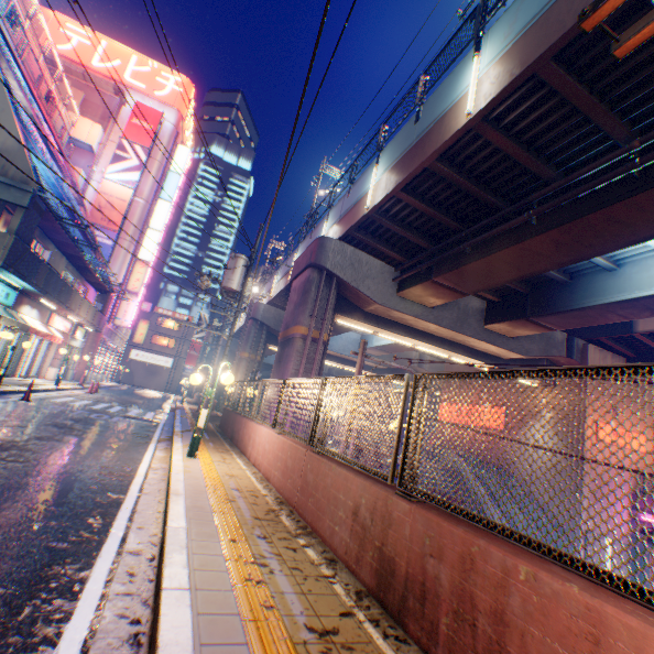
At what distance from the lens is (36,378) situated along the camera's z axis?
22.3 m

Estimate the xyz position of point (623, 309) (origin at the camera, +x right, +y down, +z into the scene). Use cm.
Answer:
(1126, -65, 1351)

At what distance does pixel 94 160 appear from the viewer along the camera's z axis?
33.3 m

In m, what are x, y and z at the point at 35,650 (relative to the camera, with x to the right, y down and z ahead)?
(-1.89, 2.10, 2.24)

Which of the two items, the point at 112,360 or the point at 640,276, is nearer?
the point at 640,276

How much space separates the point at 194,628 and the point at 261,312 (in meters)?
26.5

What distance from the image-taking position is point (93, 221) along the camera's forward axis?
3168cm

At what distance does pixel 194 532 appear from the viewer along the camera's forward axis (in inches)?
162

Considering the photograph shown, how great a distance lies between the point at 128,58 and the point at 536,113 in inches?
1697

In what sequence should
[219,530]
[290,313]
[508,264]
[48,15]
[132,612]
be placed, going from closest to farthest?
[132,612]
[219,530]
[508,264]
[290,313]
[48,15]

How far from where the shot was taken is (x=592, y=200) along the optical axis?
895 cm

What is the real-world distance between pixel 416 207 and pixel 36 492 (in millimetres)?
12323

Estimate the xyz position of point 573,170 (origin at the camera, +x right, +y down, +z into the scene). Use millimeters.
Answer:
(6693, -4271, 9717)

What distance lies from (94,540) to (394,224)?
13138 millimetres

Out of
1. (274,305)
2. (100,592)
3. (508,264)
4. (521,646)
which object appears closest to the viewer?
(521,646)

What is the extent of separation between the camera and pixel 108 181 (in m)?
32.7

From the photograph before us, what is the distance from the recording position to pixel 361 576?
3.69m

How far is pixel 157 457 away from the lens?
852 cm

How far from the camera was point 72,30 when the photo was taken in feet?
112

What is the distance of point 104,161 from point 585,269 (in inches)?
1554

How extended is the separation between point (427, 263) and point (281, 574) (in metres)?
12.8

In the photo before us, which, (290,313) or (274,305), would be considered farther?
(274,305)

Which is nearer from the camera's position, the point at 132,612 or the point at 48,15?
the point at 132,612
